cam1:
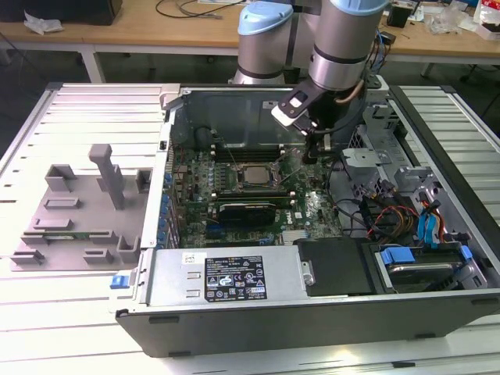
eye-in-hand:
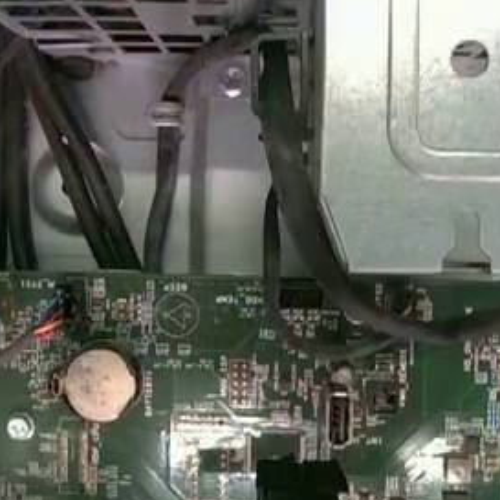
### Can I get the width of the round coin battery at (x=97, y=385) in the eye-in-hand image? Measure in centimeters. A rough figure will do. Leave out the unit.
2

